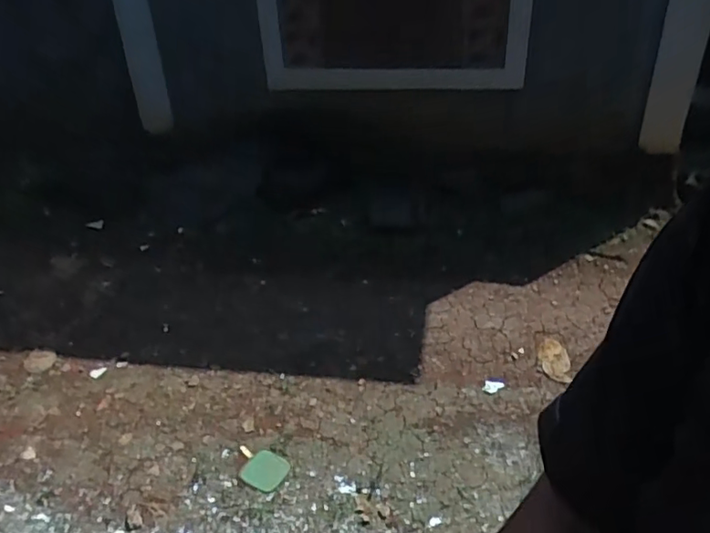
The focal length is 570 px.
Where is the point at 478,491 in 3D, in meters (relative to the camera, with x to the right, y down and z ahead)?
(0.346, 0.630, 1.603)

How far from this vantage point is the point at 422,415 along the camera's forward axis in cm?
185.8

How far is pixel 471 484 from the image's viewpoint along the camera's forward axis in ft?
5.333

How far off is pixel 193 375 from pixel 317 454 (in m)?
0.600

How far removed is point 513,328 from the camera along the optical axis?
222.9 centimetres

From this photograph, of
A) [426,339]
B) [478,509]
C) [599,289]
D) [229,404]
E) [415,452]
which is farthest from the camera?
[599,289]

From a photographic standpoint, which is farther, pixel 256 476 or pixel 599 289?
pixel 599 289

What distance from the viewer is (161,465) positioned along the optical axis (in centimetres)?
171.9

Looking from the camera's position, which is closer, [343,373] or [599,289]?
[343,373]

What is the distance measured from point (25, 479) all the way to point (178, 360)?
641 millimetres

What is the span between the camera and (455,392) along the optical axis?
194.7cm

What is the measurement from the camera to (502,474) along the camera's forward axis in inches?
65.22

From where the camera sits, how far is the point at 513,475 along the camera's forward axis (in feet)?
5.422

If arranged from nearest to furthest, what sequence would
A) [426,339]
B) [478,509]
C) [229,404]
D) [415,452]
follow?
[478,509] → [415,452] → [229,404] → [426,339]

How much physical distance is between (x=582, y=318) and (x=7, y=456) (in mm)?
2081

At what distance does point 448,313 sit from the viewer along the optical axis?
2328 millimetres

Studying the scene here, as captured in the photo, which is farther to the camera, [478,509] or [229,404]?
[229,404]

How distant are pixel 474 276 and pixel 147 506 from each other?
168.4 centimetres

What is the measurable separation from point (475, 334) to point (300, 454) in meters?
0.846

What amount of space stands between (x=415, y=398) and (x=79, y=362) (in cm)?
125.7

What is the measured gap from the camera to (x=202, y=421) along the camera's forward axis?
1.870 metres

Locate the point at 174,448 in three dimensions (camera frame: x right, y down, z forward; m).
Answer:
(-0.559, 0.565, 1.778)

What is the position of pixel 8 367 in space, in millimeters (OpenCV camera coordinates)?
(-1297, 378, 2145)
